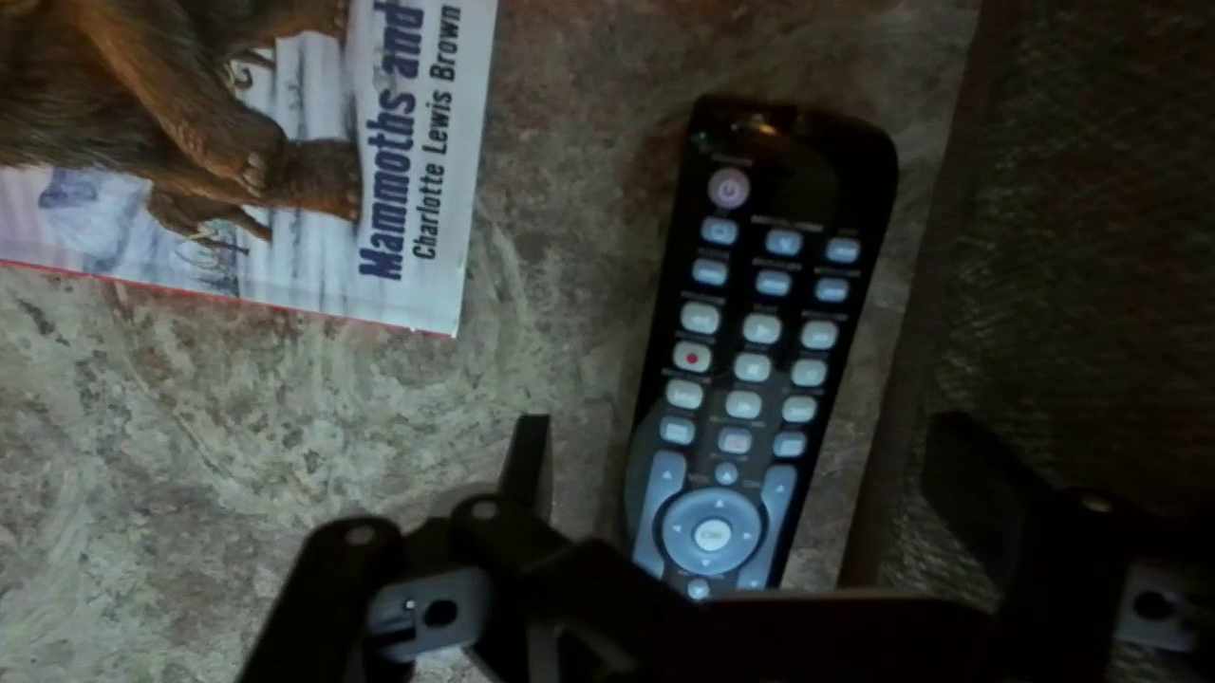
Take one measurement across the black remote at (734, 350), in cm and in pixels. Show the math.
Real size ≈ 4.7 cm
Endpoints: (650, 335), (842, 370)
Apparent size = sqrt((842 - 650)^2 + (370 - 335)^2) = 195 px
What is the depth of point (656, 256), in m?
0.18
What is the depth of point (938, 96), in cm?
16.8
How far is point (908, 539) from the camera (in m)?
0.19
